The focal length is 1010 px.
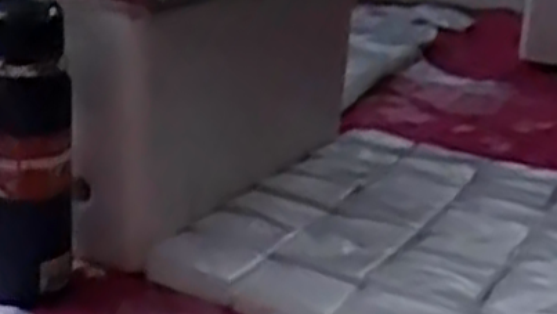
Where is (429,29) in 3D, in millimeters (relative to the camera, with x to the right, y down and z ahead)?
(224, -190, 1548)

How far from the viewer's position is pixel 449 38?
1.590 metres

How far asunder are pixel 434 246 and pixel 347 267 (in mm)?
90

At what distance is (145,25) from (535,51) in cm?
92.3

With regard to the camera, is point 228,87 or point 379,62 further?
point 379,62

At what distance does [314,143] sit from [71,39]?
36.8 centimetres

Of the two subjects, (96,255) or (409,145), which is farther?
(409,145)

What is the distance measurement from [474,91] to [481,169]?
393 millimetres

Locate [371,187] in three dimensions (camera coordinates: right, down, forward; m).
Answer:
(0.090, 0.030, 0.994)

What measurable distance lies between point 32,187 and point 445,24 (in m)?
0.955

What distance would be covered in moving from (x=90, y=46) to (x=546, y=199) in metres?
0.479

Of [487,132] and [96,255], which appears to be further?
[487,132]

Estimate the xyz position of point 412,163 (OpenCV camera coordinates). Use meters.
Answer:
(0.138, 0.007, 1.058)

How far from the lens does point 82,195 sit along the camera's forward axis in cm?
82.8

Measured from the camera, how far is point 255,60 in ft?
2.777

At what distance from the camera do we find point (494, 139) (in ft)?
4.031

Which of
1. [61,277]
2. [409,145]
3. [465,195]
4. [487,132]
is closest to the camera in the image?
[61,277]

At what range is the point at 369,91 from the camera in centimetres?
132.2

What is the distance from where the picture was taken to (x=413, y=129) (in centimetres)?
118.4

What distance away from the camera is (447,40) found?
1.590m

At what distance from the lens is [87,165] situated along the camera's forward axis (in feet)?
2.686

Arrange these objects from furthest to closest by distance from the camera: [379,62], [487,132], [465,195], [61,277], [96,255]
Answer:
1. [379,62]
2. [487,132]
3. [465,195]
4. [96,255]
5. [61,277]

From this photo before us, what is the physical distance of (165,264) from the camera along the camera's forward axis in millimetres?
839
